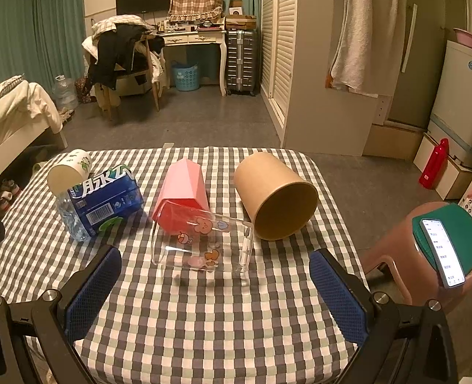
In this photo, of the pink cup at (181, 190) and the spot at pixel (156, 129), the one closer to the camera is the pink cup at (181, 190).
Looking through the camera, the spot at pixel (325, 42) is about 95 centimetres away.
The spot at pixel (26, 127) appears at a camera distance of 93 centimetres.
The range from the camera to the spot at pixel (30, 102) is 92 centimetres.
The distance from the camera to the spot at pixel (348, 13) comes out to 81 centimetres.
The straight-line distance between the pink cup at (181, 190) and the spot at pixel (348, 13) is 128 centimetres.
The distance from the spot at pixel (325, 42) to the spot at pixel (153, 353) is 136 centimetres.
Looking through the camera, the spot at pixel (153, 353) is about 16 centimetres away.
